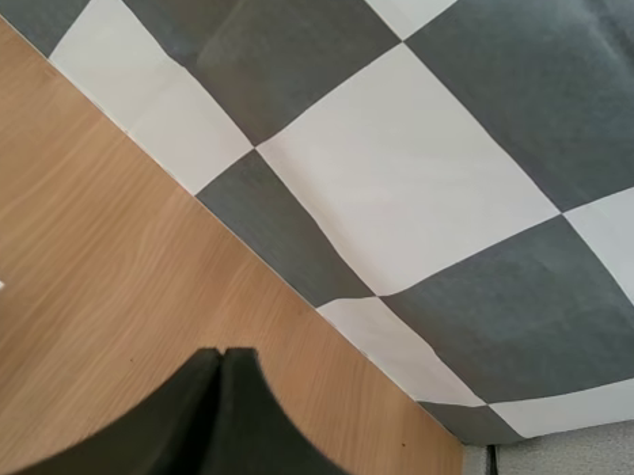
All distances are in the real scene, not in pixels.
[INFO] est. distance the spot at pixel (265, 257) to the spot at pixel (281, 235): 0.037 meters
[INFO] est. distance the spot at pixel (542, 386) to the spot at pixel (604, 88): 0.270 meters
[INFO] est. distance the spot at pixel (4, 35) to the spot at pixel (463, 38): 0.324 meters
[INFO] the spot at pixel (49, 448) camera depth: 0.296 meters
[INFO] measured depth of the spot at pixel (265, 257): 0.473 meters
[INFO] the spot at pixel (542, 386) observed depth: 0.452 meters
